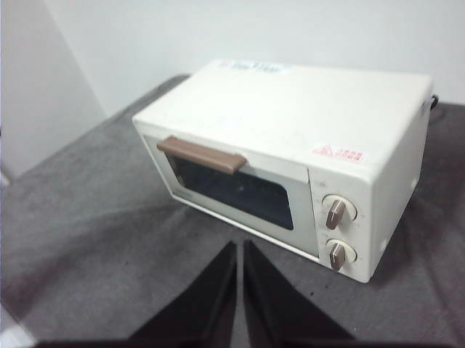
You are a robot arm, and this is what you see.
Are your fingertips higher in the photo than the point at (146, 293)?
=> Yes.
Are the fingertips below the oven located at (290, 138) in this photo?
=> Yes.
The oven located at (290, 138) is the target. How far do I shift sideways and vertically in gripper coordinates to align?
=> Move 58 mm to the right and 23 mm down.
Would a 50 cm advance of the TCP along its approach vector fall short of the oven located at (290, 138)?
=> no
